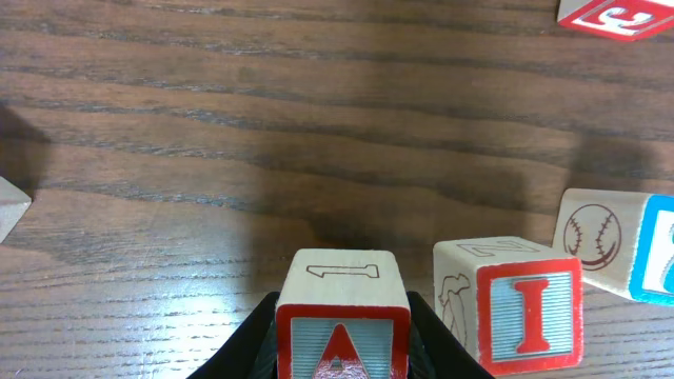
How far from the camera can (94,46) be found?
0.103 m

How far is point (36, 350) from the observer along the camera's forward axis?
0.106 m

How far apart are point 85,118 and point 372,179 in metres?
0.091

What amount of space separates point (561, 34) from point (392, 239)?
3.61 inches

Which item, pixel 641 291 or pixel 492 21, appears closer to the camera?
pixel 641 291

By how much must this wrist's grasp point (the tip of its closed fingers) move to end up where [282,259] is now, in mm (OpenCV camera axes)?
(-18, -11, 16)

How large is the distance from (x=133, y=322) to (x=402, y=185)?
9.7cm

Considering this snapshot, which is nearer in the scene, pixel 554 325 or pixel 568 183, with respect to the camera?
pixel 554 325

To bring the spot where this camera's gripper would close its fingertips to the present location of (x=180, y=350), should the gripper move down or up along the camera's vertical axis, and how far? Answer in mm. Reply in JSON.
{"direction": "down", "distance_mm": 18}

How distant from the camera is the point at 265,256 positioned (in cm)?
11.1

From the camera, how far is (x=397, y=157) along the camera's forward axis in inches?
4.46

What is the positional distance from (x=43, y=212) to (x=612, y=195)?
0.565 feet

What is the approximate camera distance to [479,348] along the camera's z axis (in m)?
0.087

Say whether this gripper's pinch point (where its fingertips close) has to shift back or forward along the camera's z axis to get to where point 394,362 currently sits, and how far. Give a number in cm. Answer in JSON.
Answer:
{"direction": "back", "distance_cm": 2.1}

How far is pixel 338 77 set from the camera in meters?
0.110

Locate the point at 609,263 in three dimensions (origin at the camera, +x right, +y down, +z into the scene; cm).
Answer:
(7.7, 2.1, 9.6)

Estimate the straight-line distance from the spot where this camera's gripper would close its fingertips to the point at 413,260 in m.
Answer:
0.034

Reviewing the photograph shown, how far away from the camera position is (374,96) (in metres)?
0.112

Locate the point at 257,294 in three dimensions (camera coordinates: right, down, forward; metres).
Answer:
(-0.027, 0.034, 0.111)

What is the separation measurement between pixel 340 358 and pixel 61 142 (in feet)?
0.341

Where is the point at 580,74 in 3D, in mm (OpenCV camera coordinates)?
(84, -41, 118)

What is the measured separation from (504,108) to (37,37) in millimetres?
149

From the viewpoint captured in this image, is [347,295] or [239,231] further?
[239,231]

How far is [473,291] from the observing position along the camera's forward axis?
0.286 ft

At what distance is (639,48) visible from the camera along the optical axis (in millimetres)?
119
